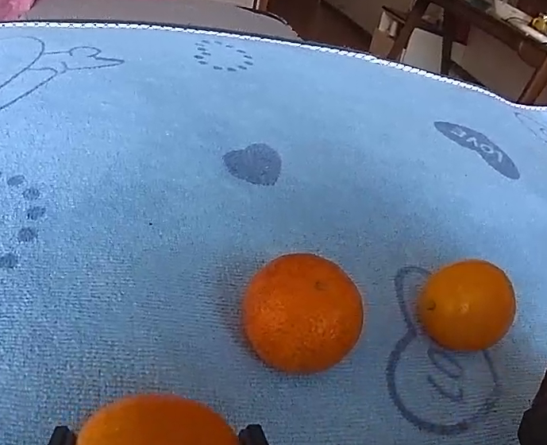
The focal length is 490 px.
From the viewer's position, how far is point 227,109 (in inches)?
11.16

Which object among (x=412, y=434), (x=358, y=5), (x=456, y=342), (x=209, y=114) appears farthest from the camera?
(x=358, y=5)

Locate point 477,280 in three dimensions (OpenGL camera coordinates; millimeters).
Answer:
(79, -19, -176)

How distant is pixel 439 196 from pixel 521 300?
78mm

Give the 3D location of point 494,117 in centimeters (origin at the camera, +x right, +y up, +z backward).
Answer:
(22.1, 11.0, -44.2)

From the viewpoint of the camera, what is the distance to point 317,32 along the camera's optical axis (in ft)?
12.19

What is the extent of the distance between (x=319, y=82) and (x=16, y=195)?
0.26 metres

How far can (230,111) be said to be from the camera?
283 millimetres

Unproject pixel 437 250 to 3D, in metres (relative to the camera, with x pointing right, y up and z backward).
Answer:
(0.082, -0.011, -0.234)

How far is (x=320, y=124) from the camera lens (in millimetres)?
304

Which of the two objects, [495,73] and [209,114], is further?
[495,73]

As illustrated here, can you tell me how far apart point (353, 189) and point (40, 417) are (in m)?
0.19

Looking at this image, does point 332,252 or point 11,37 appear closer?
point 332,252

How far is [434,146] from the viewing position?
0.33 meters

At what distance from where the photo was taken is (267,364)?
15.3 centimetres

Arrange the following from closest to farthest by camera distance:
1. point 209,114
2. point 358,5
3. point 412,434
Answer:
point 412,434 → point 209,114 → point 358,5

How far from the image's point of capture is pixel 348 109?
1.115ft

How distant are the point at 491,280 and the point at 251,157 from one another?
129mm

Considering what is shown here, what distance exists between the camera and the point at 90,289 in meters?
0.15

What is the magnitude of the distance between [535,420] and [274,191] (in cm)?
14.9

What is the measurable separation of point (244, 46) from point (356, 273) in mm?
273

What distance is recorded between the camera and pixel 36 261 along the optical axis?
6.17 inches

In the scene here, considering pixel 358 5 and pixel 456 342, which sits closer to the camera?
pixel 456 342
